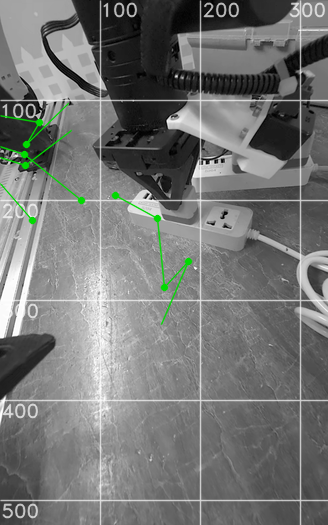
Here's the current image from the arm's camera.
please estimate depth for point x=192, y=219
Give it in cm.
The range from the camera to point x=192, y=219 is 28.6 cm.
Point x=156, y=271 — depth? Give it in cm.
Seen from the camera, point x=156, y=271 lies at a depth of 29.3 cm.
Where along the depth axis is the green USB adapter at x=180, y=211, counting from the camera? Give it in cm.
From where the picture was taken, the green USB adapter at x=180, y=211 is about 27.7 cm away.
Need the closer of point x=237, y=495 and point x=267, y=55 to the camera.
Comparing point x=237, y=495 and point x=267, y=55, the smaller distance from the camera belongs to point x=237, y=495.
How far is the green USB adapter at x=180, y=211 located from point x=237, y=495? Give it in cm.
Between the green USB adapter at x=180, y=211 and point x=237, y=495, the distance is 25.7 cm.
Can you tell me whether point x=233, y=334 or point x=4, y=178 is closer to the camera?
Depth-wise, of point x=233, y=334 and point x=4, y=178, the nearer is point x=233, y=334.
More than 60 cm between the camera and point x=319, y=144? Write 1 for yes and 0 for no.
0
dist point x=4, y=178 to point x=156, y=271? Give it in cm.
The 3D distance between point x=4, y=178 and point x=156, y=271 comes to 44.0 cm.
